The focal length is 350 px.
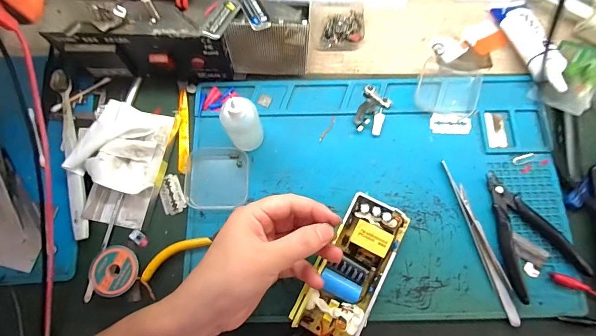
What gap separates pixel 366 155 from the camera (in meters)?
0.369

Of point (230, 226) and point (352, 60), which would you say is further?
point (352, 60)

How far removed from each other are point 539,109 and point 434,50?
0.426 feet

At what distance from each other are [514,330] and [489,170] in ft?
0.500

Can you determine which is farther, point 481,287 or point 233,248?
point 481,287

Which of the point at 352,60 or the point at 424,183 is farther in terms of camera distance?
the point at 352,60

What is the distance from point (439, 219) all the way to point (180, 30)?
0.306m

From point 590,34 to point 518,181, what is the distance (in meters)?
0.184

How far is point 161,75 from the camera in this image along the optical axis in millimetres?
385

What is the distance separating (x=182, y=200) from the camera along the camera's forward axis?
1.179 feet

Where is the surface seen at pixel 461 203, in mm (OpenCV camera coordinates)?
(165, 36, 352)

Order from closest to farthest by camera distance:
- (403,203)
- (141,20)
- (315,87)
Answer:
(141,20)
(403,203)
(315,87)

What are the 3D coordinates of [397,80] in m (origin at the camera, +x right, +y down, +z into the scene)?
(0.112, -0.098, 0.391)

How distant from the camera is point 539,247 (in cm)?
34.0

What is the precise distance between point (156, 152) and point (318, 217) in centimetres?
19.2

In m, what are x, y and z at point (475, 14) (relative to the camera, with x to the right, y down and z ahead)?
(0.212, -0.184, 0.417)

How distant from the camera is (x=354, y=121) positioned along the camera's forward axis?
374mm

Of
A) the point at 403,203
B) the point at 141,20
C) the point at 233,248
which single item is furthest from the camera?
the point at 403,203

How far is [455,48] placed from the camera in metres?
0.404

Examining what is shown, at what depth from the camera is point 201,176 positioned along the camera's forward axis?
362 millimetres

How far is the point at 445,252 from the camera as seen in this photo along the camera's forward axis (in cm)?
34.2

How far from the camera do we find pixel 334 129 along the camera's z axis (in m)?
0.376

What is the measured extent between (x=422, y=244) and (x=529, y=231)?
0.108 meters
